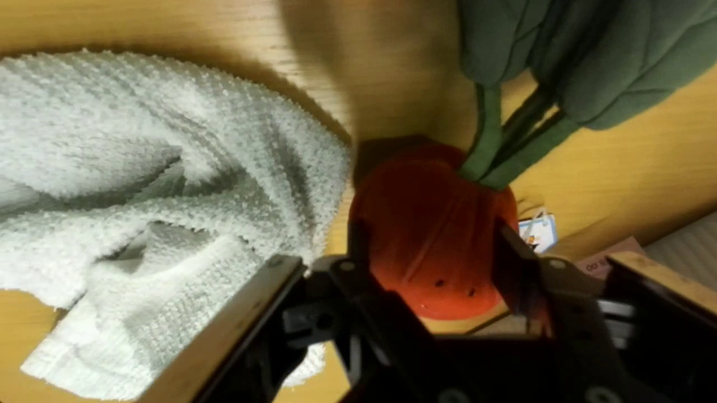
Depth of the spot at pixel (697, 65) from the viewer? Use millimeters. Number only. 105
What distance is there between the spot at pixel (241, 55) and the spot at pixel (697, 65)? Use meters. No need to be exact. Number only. 0.15
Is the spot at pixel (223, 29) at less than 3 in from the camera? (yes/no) No.
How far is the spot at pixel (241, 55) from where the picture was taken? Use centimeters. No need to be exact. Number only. 16
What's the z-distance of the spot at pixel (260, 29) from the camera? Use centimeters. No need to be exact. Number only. 16
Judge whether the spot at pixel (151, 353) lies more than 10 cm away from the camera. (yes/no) Yes.
